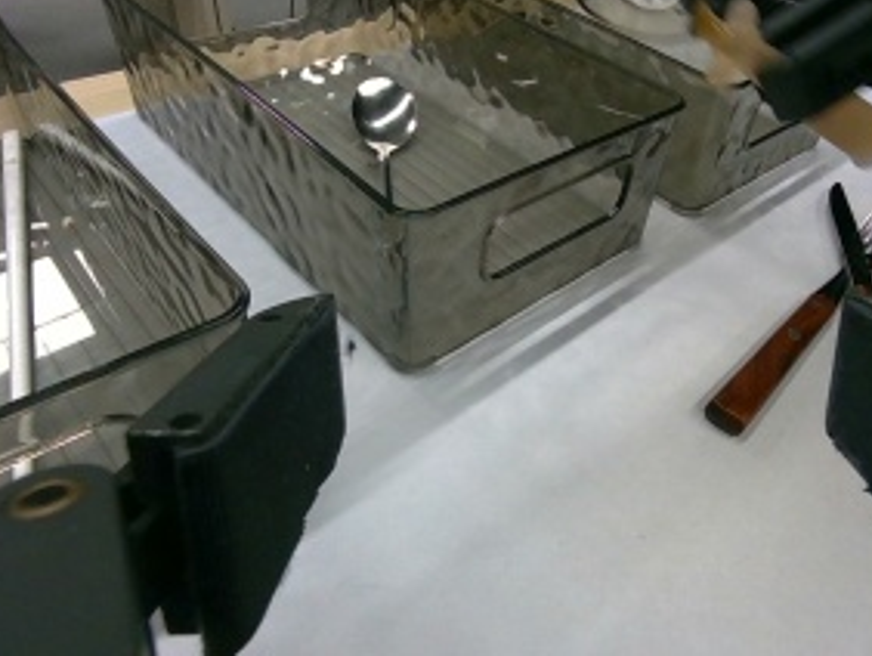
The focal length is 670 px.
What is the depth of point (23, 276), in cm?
26.0
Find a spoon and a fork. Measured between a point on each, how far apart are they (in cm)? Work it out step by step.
Spoon: pixel (381, 100), depth ≈ 36.3 cm
Fork: pixel (734, 410), depth ≈ 25.1 cm
Gap in the image plane ≈ 21.5 cm
Depth gap = 36.3 − 25.1 = 11.2 cm
Distance = √(gap in the image plane² + depth gap²) = √(21.5² + 11.2²) = 24.2 cm
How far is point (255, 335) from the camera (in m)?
0.082
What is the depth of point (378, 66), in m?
0.450
